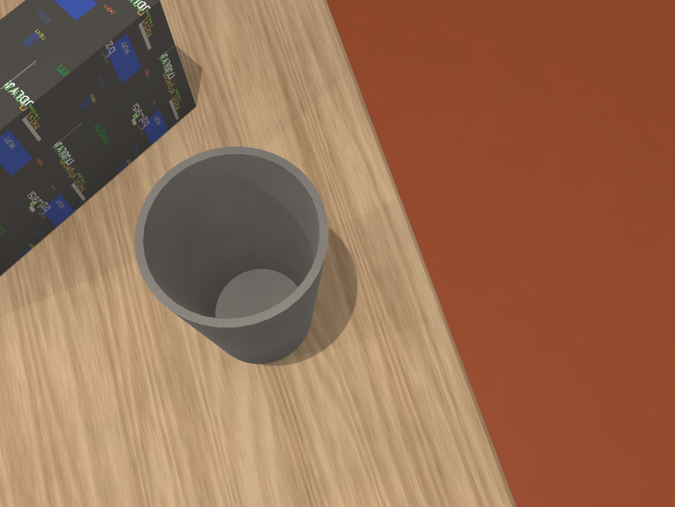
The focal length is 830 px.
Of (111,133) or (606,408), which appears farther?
(606,408)

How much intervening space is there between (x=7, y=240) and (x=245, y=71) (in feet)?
0.468

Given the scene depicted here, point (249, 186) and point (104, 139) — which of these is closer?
point (249, 186)

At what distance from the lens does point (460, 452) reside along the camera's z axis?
35.4 centimetres

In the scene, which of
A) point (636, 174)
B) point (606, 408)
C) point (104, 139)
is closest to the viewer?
point (104, 139)

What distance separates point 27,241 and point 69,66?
9.7cm

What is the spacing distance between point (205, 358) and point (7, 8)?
0.725ft

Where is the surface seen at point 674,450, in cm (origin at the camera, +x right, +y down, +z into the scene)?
(51.2, 29.8, 125.2)

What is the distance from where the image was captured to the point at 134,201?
1.303ft

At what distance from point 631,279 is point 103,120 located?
45.19 inches

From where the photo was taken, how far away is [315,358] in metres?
0.369

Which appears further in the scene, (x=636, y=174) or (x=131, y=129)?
(x=636, y=174)

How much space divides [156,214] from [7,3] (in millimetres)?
218

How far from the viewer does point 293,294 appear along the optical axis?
27.5 cm

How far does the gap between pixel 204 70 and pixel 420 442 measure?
8.41 inches

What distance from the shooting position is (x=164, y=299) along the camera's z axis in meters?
0.275

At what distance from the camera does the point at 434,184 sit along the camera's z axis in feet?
4.624

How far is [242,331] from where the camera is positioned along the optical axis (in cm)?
28.0

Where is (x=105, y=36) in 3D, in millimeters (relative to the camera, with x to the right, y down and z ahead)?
(-92, -86, 328)

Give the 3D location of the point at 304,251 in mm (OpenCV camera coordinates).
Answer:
(-14, -1, 334)

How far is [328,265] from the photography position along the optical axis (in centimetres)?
38.4

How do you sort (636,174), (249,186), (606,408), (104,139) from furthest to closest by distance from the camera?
(636,174) > (606,408) > (104,139) > (249,186)

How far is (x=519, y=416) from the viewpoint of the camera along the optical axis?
50.11 inches
